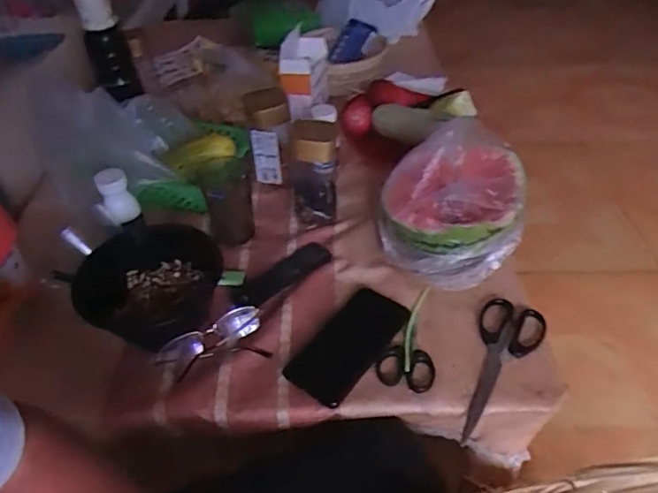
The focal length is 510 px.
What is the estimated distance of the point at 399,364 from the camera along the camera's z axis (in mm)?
580

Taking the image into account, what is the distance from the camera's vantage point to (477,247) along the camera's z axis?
1.939ft

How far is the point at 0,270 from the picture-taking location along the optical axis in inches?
22.82

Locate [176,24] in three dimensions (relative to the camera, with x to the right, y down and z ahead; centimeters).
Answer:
(-42.1, -61.4, 140.0)

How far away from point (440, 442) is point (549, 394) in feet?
0.459

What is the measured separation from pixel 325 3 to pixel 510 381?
93.9cm

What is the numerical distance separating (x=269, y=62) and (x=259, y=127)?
0.391 meters

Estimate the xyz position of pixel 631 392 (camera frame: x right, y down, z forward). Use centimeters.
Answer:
(62.4, 30.2, 104.5)

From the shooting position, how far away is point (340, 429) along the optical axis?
0.574 metres

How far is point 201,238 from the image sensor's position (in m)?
0.648

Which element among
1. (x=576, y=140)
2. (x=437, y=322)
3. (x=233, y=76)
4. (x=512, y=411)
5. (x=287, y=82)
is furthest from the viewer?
(x=576, y=140)

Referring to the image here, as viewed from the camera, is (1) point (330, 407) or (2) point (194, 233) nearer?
(1) point (330, 407)

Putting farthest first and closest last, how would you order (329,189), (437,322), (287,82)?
(287,82), (329,189), (437,322)

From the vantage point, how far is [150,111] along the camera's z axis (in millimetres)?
803

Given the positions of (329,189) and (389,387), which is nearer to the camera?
(389,387)

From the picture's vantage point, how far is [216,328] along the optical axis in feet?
1.993

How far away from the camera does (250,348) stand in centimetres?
58.9

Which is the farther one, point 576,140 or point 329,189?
point 576,140

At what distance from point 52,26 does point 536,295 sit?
121.3 centimetres

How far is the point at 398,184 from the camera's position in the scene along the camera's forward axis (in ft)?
2.113

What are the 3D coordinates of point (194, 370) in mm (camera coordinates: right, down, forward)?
(-150, 138, 563)

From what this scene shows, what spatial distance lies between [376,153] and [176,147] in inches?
12.49

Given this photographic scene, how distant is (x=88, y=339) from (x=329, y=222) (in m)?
0.361
